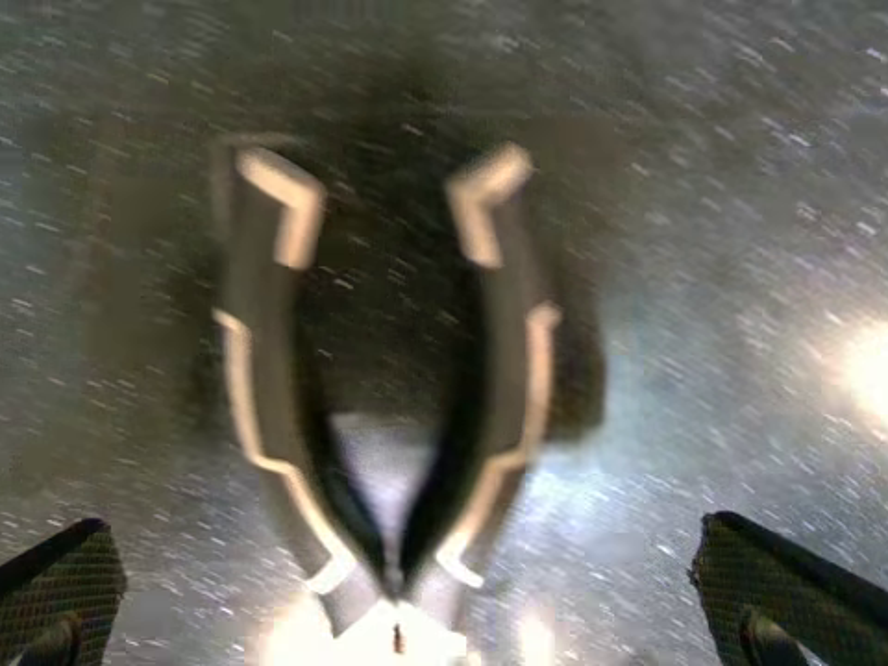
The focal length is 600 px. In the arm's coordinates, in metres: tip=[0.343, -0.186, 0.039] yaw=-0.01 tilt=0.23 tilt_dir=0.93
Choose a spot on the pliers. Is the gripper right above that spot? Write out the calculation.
Pliers: pixel (367, 579)
Spot straight below the gripper: (386, 473)
Error right in the picture: about -0.004 m
Error up in the picture: about -0.014 m
Picture right, in the arm's axes = (cos(yaw), sin(yaw)) = (cos(-0.01), sin(-0.01)) = (1.000, -0.010)
Picture up, in the arm's axes = (-sin(yaw), cos(yaw)) = (0.010, 1.000)
Move = error right * picture right + error up * picture up = -0.004 * (1.000, -0.010) + (-0.014) * (0.010, 1.000) = (-0.004, -0.014) m
Goal = tip + move = (0.343, -0.186) + (-0.004, -0.014) = (0.339, -0.200) m
Distance to move = sqrt((-0.004)^2 + (-0.014)^2) = 0.015 m
Lined up (within 0.02 m)? 0.015 < 0.02, so yes
